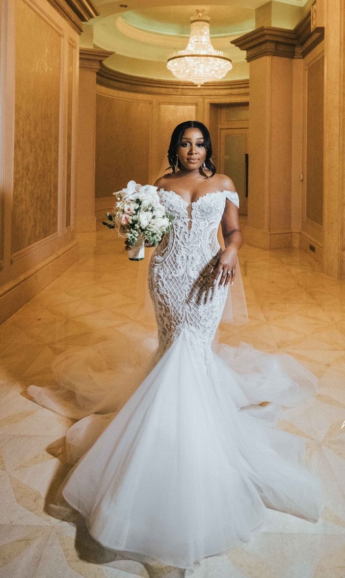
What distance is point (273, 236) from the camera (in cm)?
1020

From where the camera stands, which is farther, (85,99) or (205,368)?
(85,99)

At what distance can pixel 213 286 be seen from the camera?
8.80ft

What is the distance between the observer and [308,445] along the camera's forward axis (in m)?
2.87

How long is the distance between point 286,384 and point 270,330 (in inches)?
59.5

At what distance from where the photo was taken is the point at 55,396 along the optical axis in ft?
11.4

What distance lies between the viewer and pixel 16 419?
320 cm

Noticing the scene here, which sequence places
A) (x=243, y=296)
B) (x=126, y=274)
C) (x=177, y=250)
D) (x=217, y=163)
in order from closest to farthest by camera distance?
(x=177, y=250), (x=243, y=296), (x=126, y=274), (x=217, y=163)

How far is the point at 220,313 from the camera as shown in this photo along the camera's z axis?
2814 millimetres

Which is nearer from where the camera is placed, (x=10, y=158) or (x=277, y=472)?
(x=277, y=472)

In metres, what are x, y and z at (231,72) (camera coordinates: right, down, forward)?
(1.57, -5.75, 14.27)

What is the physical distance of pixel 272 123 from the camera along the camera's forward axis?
996 centimetres

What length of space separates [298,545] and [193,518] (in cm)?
44

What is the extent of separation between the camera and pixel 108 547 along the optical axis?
1.97m

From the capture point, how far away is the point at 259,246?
10461mm

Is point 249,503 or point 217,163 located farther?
point 217,163

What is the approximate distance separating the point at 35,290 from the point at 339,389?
404 cm

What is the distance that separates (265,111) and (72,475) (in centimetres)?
896

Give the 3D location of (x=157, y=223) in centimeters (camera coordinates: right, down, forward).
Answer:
(-7, -29, 240)

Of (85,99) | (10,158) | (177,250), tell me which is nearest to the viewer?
(177,250)

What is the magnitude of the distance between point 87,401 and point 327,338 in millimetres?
2429

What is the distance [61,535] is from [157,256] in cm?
137

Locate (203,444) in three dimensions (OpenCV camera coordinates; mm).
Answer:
(128, 651, 2242)
